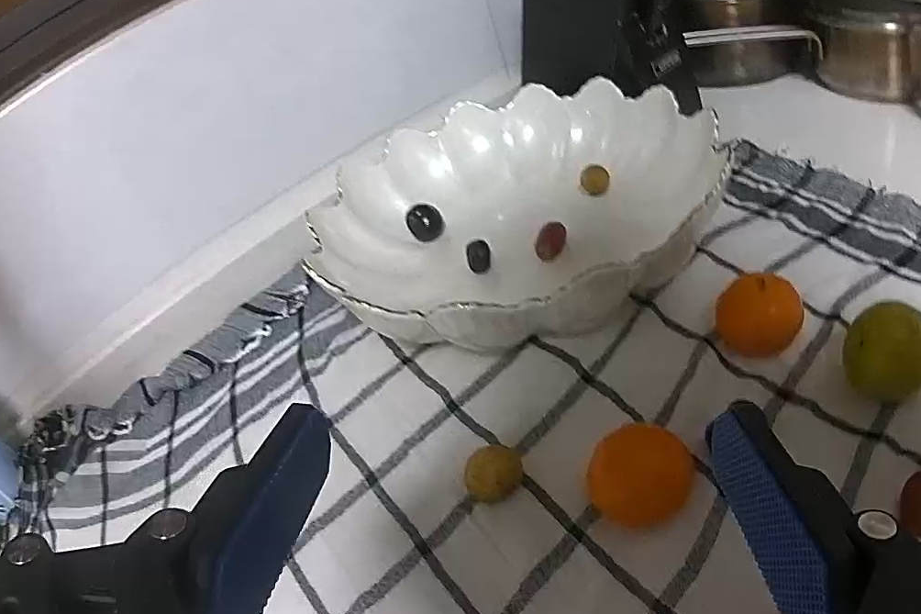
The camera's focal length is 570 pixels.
In which direction, rightward or leftward from the camera, would a sideways sweep of the small yellow fruit located at (494, 473) bring it into contact with the green fruit located at (889, 349)? Rightward.
To slip past the green fruit located at (889, 349) without contact, should the gripper travel along the right or left part of the frame? Left.
To crop the red date located at (918, 500) out of the photo while keeping the green fruit located at (889, 349), which edge should you trim from: top or bottom? Bottom.
If you sort the small yellow fruit located at (494, 473) and the red date located at (918, 500) by x ascending, which is at index 0, the small yellow fruit located at (494, 473) or the red date located at (918, 500)? The small yellow fruit.
